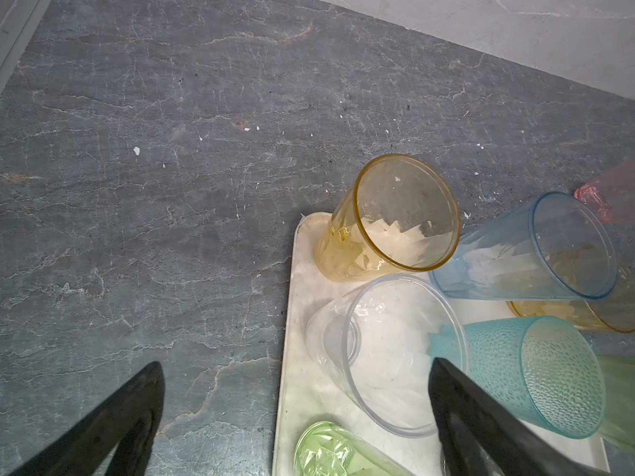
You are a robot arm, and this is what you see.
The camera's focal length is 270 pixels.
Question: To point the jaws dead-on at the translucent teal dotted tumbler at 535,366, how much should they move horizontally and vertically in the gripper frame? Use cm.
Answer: Right by 18.0 cm and down by 9.1 cm.

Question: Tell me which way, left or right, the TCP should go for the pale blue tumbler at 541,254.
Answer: Right.

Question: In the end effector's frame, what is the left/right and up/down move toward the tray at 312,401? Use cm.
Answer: Right by 1.5 cm and down by 17.6 cm.

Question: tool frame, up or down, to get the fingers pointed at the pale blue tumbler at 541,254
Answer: Down.

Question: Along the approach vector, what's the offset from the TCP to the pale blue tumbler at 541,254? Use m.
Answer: 0.111 m.

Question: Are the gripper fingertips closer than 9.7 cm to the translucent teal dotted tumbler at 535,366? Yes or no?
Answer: No.

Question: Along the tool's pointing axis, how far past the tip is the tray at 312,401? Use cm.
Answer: 10.2 cm.

